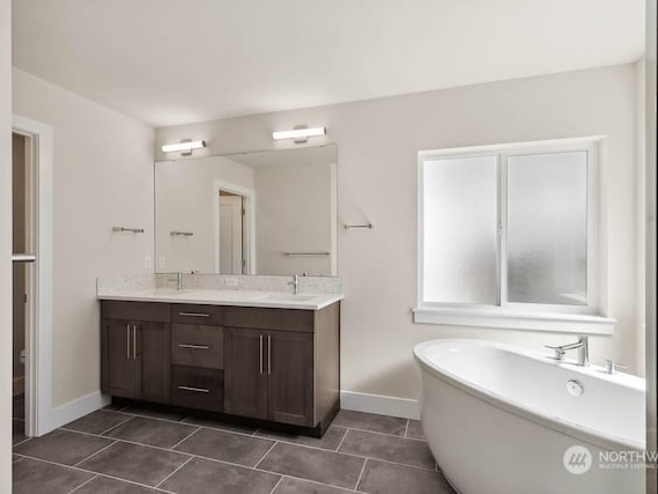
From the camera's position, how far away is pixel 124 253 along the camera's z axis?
305cm

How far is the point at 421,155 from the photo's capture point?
2.74 meters

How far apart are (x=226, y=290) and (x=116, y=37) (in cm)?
194

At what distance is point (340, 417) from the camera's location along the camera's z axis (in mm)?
2663

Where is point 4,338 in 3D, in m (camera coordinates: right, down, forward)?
(-1.22, 0.34, 1.35)

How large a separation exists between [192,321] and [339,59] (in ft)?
6.70

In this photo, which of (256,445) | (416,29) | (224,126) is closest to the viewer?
(416,29)

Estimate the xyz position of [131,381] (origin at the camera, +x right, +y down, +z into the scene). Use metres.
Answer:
(-1.52, 1.04, 2.75)

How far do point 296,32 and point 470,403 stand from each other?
6.78ft

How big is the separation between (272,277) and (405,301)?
1142 mm

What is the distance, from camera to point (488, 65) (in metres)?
2.24

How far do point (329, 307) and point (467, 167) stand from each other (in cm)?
152

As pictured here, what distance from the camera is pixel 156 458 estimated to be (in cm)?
211

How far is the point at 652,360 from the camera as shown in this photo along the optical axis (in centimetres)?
58

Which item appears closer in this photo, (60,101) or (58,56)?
(58,56)

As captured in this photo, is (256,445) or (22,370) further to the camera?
(22,370)

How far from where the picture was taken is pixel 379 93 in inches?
104

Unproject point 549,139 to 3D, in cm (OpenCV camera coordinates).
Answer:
(150, -73, 236)

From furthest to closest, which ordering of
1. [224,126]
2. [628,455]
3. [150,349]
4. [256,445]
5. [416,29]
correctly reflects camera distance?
[224,126], [150,349], [256,445], [416,29], [628,455]

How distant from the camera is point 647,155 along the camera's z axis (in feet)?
1.95

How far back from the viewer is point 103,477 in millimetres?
1931

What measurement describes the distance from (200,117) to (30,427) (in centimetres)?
262

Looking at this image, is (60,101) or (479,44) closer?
(479,44)
